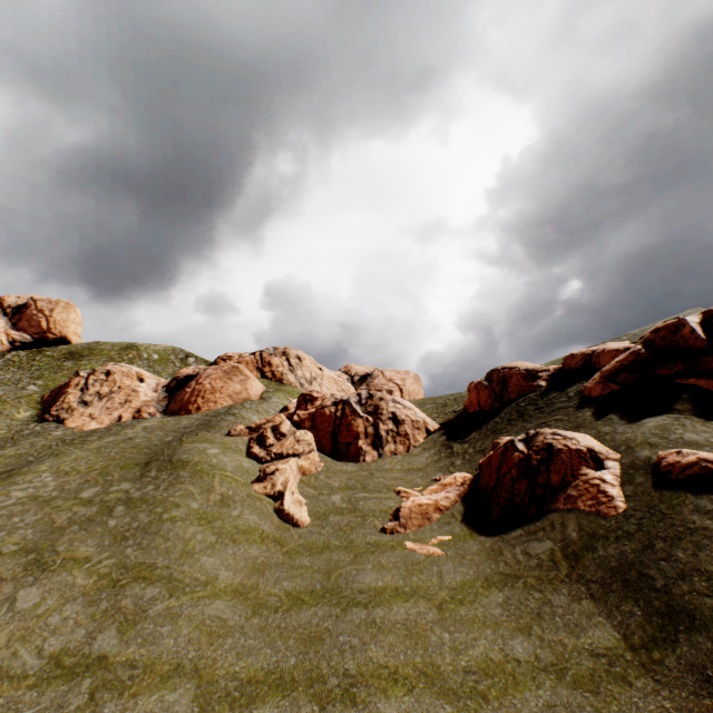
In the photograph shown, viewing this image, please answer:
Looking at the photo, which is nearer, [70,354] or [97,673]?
[97,673]

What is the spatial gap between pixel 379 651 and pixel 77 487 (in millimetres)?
18265

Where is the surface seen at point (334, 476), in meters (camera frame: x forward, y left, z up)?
(23.88, 1.45, -8.02)

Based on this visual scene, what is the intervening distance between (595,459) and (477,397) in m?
15.9

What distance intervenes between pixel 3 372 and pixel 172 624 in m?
55.7

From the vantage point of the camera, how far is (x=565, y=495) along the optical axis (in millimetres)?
13875

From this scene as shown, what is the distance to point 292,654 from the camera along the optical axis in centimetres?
998

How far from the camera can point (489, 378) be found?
99.6ft

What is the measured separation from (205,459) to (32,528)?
766 centimetres

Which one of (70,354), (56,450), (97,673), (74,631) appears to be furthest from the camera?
(70,354)

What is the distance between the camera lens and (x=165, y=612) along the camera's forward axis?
38.3 feet

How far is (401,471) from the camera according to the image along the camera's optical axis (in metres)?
24.1

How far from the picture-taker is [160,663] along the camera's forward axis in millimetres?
9906

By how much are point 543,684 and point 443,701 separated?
2.28m

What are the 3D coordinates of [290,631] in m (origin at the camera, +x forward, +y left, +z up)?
(10.87, 2.02, -8.37)

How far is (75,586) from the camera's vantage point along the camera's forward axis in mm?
12648

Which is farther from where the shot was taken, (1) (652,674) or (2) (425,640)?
(2) (425,640)

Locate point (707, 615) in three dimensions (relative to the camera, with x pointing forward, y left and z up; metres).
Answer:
(8.05, -7.93, -5.85)

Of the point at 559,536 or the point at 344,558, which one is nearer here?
the point at 559,536

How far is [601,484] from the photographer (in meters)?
13.2

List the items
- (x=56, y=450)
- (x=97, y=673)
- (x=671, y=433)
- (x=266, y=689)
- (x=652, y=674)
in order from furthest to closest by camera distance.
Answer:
1. (x=56, y=450)
2. (x=671, y=433)
3. (x=97, y=673)
4. (x=266, y=689)
5. (x=652, y=674)

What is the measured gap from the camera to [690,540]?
32.3ft

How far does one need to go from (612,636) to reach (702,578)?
2676mm
